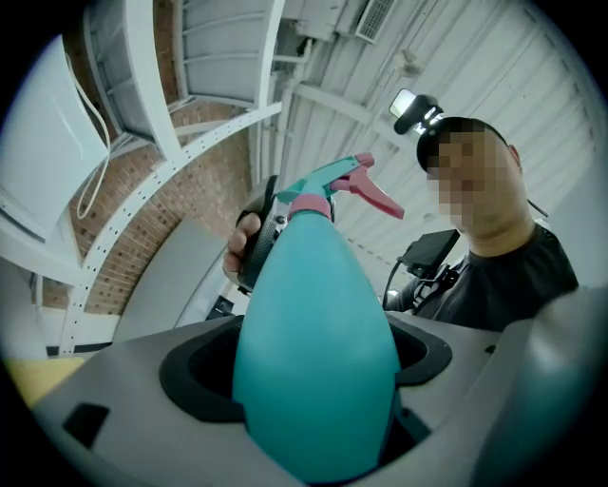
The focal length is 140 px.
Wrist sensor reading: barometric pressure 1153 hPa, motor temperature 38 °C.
(1) What's the z-distance of pixel <184, 219> from the camera?
Solution: Approx. 41.2 in
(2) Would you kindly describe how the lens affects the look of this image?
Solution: The image has strong fisheye distortion, with curved lines and dark, vignetted corners.
(3) Compare the depth of the bottle at <318, 361> and pixel <218, 173>. Which is farther?
Solution: Pixel <218, 173>
(4) Tell me the distance from the viewpoint to pixel <211, 216>.
Solution: Approx. 60.3 in
(5) At what distance from the camera does pixel <190, 229> appear?
Solution: Approx. 40.7 in
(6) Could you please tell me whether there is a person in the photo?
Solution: Yes, a person in dark clothing is visible on the right side.
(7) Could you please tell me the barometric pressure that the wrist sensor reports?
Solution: The wrist sensor reports a barometric pressure of 1153 hPa.
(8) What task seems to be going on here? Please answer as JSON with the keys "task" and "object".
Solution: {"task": "handling an object with a hand-held gripper", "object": "spray bottle"}
